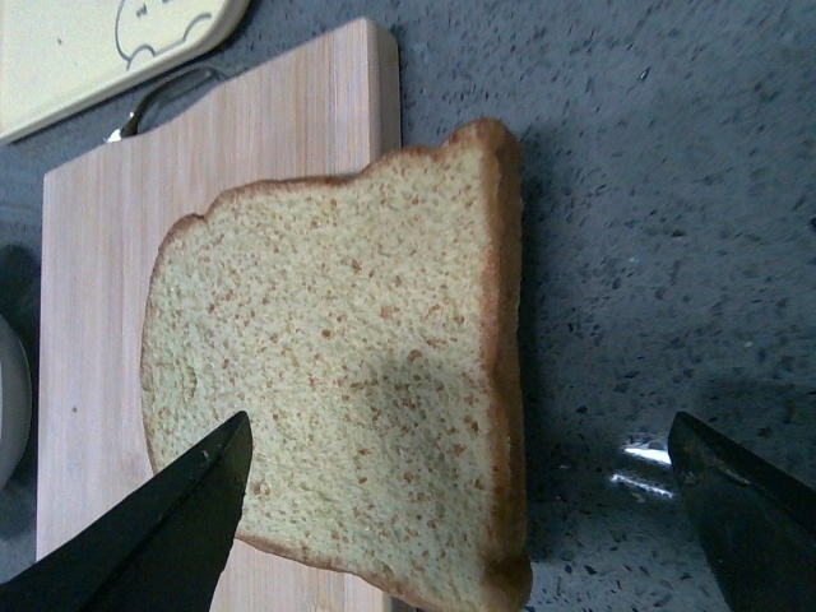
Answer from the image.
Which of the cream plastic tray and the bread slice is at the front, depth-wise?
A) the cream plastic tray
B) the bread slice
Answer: B) the bread slice
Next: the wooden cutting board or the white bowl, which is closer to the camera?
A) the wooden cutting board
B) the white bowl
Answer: A) the wooden cutting board
